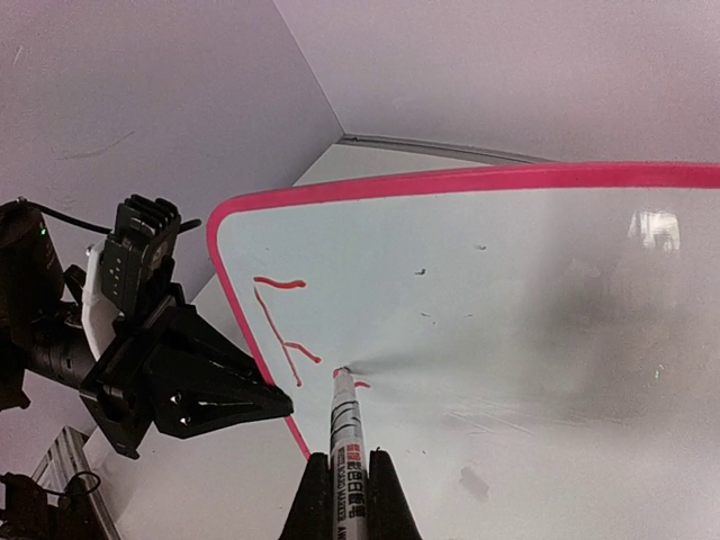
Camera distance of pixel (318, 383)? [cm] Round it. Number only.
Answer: 18
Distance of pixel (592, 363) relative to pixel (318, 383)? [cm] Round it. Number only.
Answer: 12
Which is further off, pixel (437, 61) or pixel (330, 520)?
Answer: pixel (437, 61)
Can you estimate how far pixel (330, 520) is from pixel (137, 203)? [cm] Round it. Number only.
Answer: 15
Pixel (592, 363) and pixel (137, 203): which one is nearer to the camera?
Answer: pixel (592, 363)
